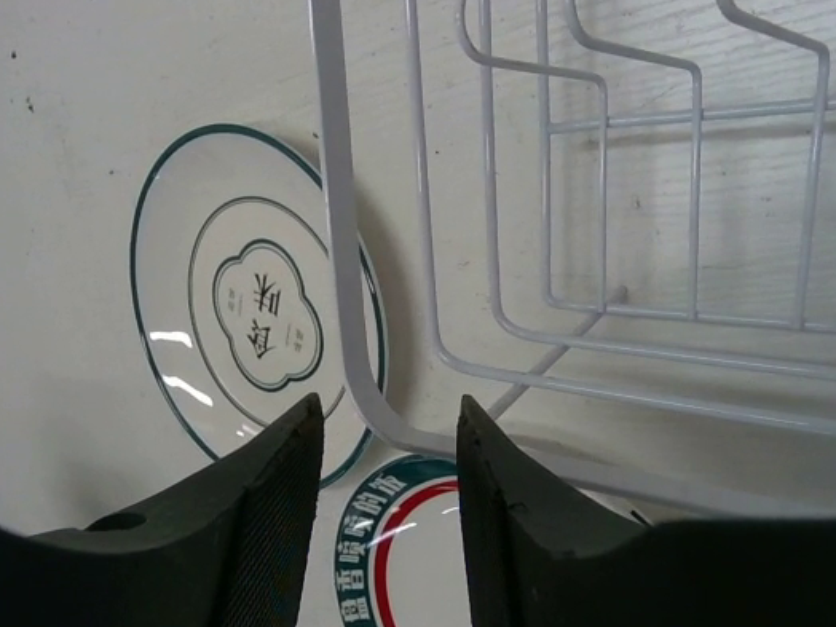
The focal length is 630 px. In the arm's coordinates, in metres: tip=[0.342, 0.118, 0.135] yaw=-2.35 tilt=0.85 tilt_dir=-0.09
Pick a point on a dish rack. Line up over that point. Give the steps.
Dish rack: at (792, 323)
Where the gripper would land: (584, 317)
Error right in the image ≈ 0.070 m
Error up in the image ≈ 0.009 m
Image right, in the arm's axes = (cos(yaw), sin(yaw)) = (cos(-2.35), sin(-2.35)) = (-0.703, -0.711)
Image up, in the arm's axes = (-sin(yaw), cos(yaw)) = (0.711, -0.703)
Move = error right · image right + error up · image up = 0.070 · (-0.703, -0.711) + 0.009 · (0.711, -0.703) = (-0.043, -0.056) m
Goal = tip + move = (0.342, 0.118) + (-0.043, -0.056) = (0.299, 0.062) m
Distance to move = √((-0.043)² + (-0.056)²) = 0.071 m
Lined up before moving (within 0.02 m)? 0.071 ≥ 0.02, so no
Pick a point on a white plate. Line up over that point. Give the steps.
White plate: at (232, 287)
Where the gripper would land: (584, 317)
Error right in the image ≈ -0.211 m
Error up in the image ≈ -0.011 m (measured in the arm's xy plane; from this camera angle, the point appears above the landing spot)
Image right, in the arm's axes = (cos(yaw), sin(yaw)) = (cos(-2.35), sin(-2.35)) = (-0.703, -0.711)
Image up, in the arm's axes = (-sin(yaw), cos(yaw)) = (0.711, -0.703)
Move = error right · image right + error up · image up = -0.211 · (-0.703, -0.711) + (-0.011) · (0.711, -0.703) = (0.141, 0.158) m
Goal = tip + move = (0.342, 0.118) + (0.141, 0.158) = (0.483, 0.276) m
Distance to move = √(0.141² + 0.158²) = 0.212 m
Lined up before moving (within 0.02 m)? 0.212 ≥ 0.02, so no
